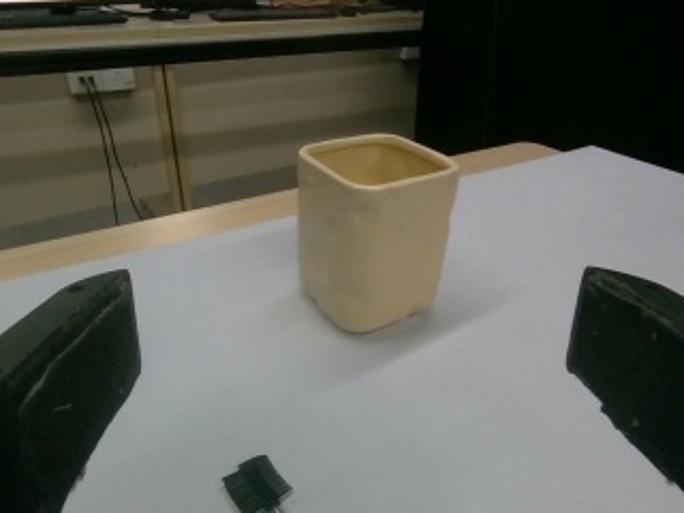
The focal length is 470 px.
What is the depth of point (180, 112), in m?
1.451
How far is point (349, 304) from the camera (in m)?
0.295
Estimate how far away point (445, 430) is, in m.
0.248
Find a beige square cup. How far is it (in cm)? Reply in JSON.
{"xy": [366, 270], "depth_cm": 27.8}
